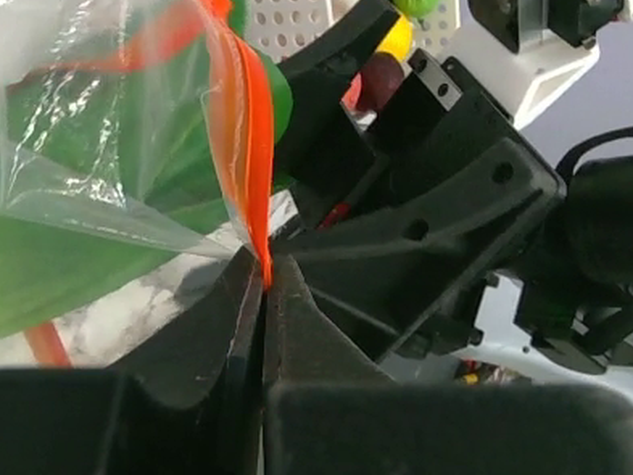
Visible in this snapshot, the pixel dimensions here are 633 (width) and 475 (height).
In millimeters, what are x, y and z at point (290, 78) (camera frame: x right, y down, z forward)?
(-11, -70, 271)

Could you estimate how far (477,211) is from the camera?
0.204m

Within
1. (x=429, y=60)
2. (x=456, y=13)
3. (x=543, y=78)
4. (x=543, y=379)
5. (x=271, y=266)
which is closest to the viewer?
(x=271, y=266)

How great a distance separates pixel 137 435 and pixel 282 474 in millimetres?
15

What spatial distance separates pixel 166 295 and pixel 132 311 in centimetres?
2.9

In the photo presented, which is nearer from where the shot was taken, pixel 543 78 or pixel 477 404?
pixel 477 404

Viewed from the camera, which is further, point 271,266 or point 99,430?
point 271,266

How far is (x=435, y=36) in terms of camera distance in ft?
1.895

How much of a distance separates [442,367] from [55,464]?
875 mm

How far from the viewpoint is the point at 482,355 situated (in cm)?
47.4

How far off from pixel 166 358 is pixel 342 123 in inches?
8.60

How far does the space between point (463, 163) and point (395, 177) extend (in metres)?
0.035

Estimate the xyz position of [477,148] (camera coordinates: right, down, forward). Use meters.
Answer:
(0.059, -0.033, 0.231)

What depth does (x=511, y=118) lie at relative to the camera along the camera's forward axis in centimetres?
23.9

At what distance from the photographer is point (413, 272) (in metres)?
0.227

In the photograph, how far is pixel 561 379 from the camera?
1.519ft

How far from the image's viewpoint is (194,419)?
48 mm

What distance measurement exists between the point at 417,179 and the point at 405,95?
0.050 meters

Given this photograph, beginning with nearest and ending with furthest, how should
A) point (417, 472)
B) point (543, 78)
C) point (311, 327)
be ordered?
1. point (417, 472)
2. point (311, 327)
3. point (543, 78)

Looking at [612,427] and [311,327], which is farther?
[311,327]

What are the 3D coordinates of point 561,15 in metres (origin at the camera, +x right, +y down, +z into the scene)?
(0.087, -0.079, 0.222)

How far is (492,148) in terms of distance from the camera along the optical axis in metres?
0.211

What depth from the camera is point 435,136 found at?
0.248 m
